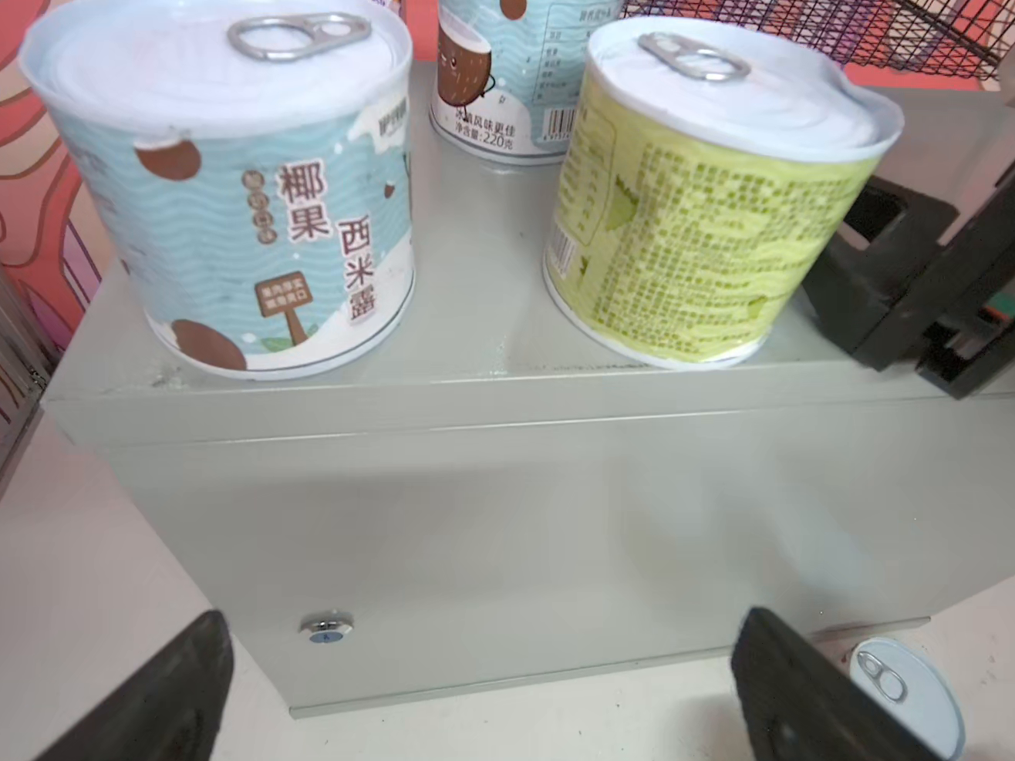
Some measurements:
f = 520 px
1. Quick check: how far is the white-lidded pull-tab can at (224, 91) from the yellow can at (728, 139), in centimeters?
~9.9 cm
2. Looking at the yellow can at (728, 139), how wide is it, in centimeters?
~6.8 cm
3. What is the distance between the camera and the yellow can at (728, 139), in centimeters?
~10.5 cm
